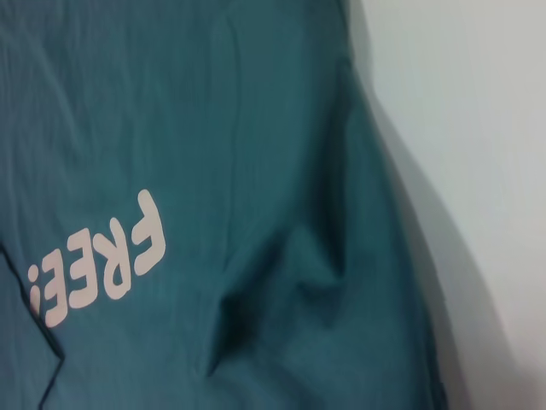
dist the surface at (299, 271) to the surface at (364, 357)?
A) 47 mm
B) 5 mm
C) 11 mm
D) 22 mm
A)
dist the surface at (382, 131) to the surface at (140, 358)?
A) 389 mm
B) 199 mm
B)
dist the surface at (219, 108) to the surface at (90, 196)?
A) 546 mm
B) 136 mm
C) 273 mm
B)
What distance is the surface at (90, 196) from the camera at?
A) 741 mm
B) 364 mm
B)
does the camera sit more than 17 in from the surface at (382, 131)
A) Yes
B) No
B)
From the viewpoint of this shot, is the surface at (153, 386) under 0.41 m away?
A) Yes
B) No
A)
